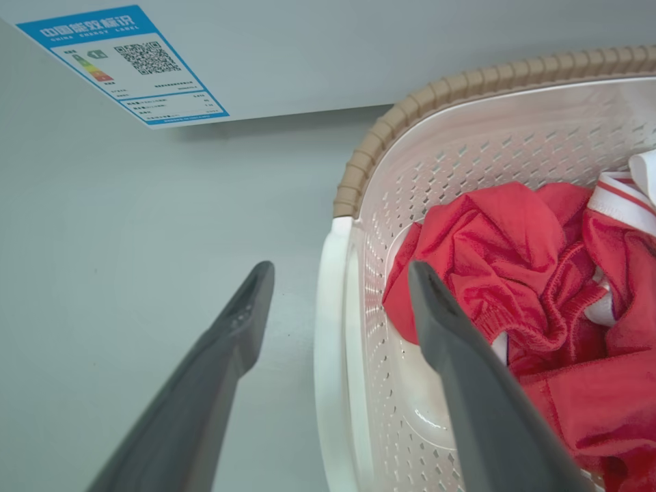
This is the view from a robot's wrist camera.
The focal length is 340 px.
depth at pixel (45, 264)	30.5 cm.
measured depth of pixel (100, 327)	28.4 cm.
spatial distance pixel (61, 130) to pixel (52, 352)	21.2 cm.
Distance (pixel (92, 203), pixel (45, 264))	7.1 cm.
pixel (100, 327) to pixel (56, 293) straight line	5.9 cm.
